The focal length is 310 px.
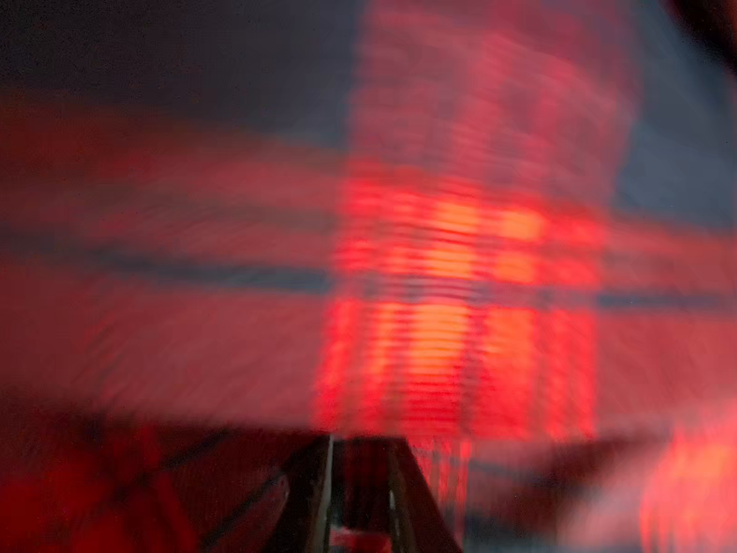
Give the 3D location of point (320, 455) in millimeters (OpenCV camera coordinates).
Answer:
(-13, 44, 83)

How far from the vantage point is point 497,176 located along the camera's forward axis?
0.073 metres

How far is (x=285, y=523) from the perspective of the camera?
0.063 meters

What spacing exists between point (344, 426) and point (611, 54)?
0.371 feet

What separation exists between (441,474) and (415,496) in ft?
0.109

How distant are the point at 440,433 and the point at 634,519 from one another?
0.085 meters

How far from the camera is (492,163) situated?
0.072 metres

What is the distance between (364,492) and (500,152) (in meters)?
0.093

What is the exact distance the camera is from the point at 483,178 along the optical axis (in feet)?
0.235

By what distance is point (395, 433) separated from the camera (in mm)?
92

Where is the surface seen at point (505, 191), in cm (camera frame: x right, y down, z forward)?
(3.2, -1.9, 7.4)

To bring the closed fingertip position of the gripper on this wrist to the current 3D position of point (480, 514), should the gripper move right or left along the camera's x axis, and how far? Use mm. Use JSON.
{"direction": "right", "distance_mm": 40}

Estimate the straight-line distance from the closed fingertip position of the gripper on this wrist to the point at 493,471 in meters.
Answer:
0.045

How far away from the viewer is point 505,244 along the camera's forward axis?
0.077 meters

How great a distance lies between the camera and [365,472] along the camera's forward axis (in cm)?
9.1

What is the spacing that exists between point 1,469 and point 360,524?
0.088 metres

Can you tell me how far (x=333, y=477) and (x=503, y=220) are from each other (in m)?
0.079

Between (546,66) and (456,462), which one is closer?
(546,66)

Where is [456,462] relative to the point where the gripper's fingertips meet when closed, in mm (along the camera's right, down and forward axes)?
(31, 5, 5)

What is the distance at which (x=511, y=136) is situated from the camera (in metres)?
0.072

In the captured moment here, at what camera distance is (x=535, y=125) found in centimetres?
7.4

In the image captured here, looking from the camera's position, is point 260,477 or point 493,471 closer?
point 260,477

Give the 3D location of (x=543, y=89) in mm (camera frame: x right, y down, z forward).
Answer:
(41, -41, 73)
